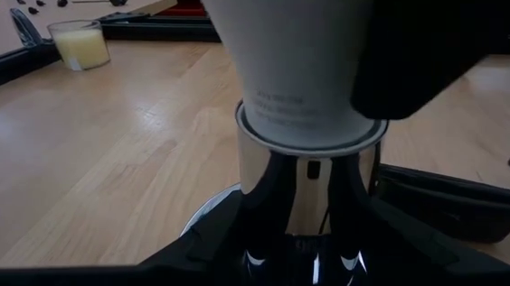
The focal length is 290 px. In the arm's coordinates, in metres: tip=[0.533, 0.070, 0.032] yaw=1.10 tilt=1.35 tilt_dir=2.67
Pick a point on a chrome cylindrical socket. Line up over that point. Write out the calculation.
Chrome cylindrical socket: at (306, 216)
Going straight down, the gripper lands at: (296, 269)
Gap right in the image ≈ -0.001 m
Gap up in the image ≈ -0.026 m, after correcting for the viewing angle (in raw pixels, the point is above the landing spot)
Image right, in the arm's axes = (cos(yaw), sin(yaw)) = (cos(1.10), sin(1.10)) = (0.454, 0.891)
Image up, in the arm's axes = (-sin(yaw), cos(yaw)) = (-0.891, 0.454)
Move = gap right · image right + gap up · image up = -0.001 · (0.454, 0.891) + (-0.026) · (-0.891, 0.454) = (0.023, -0.013) m
Goal = tip + move = (0.533, 0.070) + (0.023, -0.013) = (0.556, 0.057) m
Length of the move = √(0.023² + (-0.013)²) = 0.026 m
Lined up before the move (within 0.02 m)? 0.026 ≥ 0.02, so no
